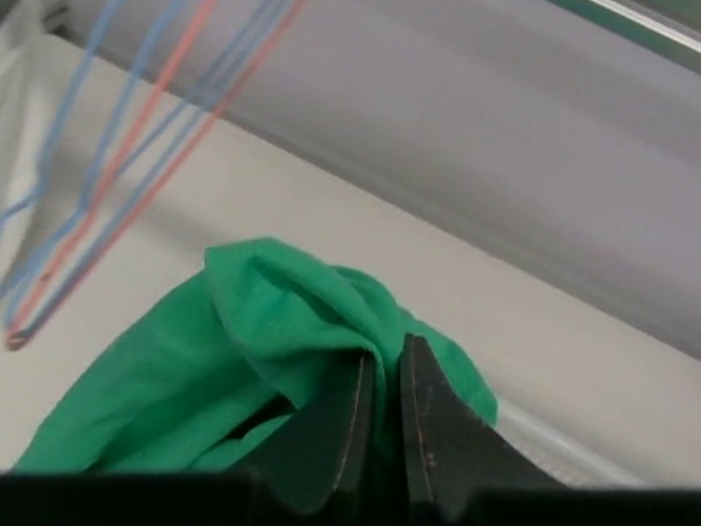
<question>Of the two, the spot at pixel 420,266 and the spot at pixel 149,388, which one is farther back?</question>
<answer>the spot at pixel 420,266</answer>
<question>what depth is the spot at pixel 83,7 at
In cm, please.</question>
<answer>91.5 centimeters</answer>
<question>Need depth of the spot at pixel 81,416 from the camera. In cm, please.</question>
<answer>13.9 centimeters</answer>
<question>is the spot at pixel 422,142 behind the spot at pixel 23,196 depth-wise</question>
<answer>yes</answer>
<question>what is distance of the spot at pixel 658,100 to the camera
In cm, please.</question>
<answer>64.2 centimeters</answer>
